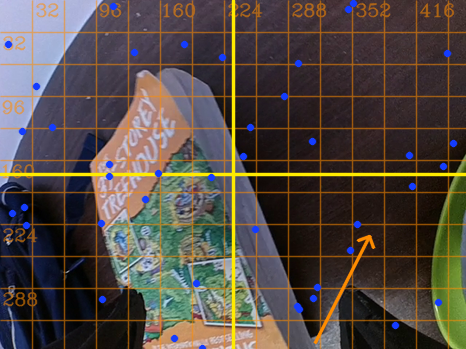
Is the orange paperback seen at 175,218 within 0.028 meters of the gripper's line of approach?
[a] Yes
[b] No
[b]
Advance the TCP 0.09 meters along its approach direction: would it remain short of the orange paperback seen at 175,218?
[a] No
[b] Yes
[a]
